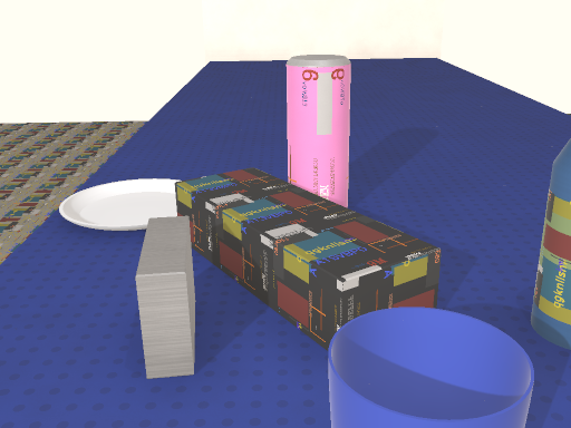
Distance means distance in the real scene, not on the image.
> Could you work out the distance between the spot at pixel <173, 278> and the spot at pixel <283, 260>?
about 8 cm
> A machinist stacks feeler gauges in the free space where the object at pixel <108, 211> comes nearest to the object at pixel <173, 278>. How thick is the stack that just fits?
about 12 cm
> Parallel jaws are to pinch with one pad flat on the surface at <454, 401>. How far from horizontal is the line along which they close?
about 4°
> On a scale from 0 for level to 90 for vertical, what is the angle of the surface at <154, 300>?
about 90°
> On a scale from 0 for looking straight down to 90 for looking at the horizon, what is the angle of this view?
about 70°
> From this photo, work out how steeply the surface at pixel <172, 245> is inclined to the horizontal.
about 0°
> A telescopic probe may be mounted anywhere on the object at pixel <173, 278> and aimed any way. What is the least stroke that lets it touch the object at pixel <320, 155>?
about 16 cm
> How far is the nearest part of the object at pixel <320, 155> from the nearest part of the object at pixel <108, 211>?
about 7 cm
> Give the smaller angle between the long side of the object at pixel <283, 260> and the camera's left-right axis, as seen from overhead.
about 57°
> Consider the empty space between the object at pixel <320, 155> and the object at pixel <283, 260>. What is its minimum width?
about 3 cm
